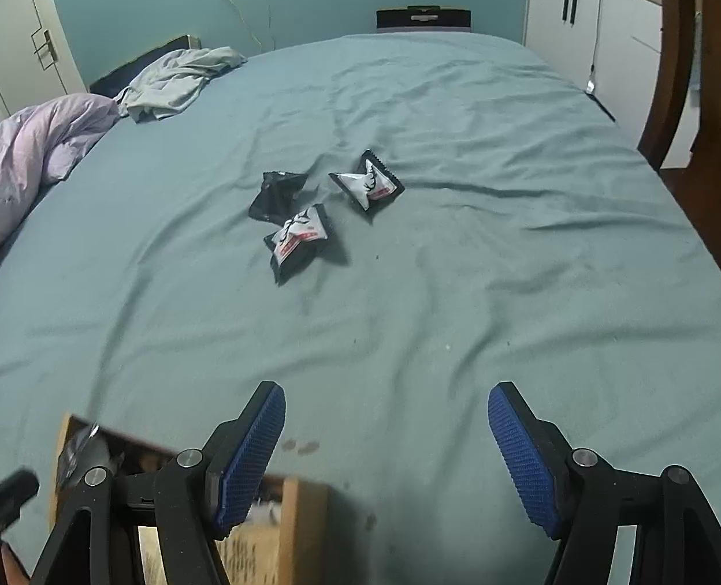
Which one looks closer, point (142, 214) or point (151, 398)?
point (151, 398)

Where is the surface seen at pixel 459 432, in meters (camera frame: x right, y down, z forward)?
(0.064, 0.092, 0.214)

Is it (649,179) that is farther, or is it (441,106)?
(441,106)

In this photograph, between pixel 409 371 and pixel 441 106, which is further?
pixel 441 106

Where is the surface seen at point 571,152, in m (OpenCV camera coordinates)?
(0.259, -0.177, 0.364)

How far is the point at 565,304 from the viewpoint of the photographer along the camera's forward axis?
25.2 cm

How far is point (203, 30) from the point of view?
126.3 cm

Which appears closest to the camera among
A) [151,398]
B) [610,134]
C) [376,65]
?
[151,398]

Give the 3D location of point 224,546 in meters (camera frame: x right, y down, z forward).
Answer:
(-0.074, 0.132, 0.142)

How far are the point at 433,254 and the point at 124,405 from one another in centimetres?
30.3

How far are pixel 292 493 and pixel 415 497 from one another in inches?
3.60

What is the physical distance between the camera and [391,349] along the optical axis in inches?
10.07

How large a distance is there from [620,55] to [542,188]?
3.430 feet

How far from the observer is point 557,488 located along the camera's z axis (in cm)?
6.0

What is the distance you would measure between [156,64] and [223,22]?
892mm

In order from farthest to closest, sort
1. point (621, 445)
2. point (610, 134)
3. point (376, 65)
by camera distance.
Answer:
point (376, 65), point (610, 134), point (621, 445)

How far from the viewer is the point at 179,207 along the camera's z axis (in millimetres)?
385

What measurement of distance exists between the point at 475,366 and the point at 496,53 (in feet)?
2.288

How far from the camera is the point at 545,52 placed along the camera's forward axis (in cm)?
119.5

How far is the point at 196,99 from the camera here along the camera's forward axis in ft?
2.028

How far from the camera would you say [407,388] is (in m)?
0.238

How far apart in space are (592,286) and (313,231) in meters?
0.243

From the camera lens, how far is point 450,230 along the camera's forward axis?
312 millimetres
